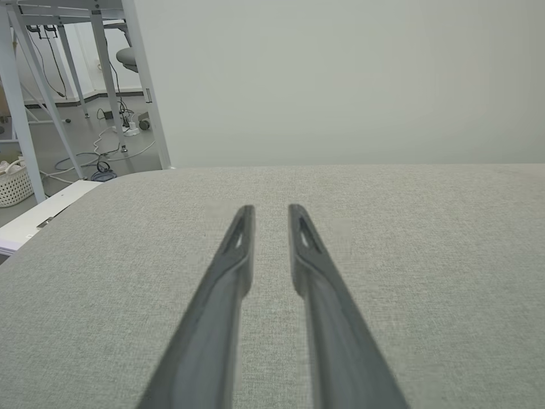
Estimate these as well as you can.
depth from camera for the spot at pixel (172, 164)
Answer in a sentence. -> The range from the camera to the spot at pixel (172, 164) is 774 millimetres.
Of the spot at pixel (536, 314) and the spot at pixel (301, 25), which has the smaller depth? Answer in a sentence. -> Comparing the spot at pixel (536, 314) and the spot at pixel (301, 25), the smaller distance from the camera belongs to the spot at pixel (536, 314).
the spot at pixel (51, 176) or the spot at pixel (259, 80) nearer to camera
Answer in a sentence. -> Between the spot at pixel (51, 176) and the spot at pixel (259, 80), the one more in the foreground is the spot at pixel (259, 80).
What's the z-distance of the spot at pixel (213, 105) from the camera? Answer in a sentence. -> From the viewpoint of this photo, the spot at pixel (213, 105) is 670 millimetres away.
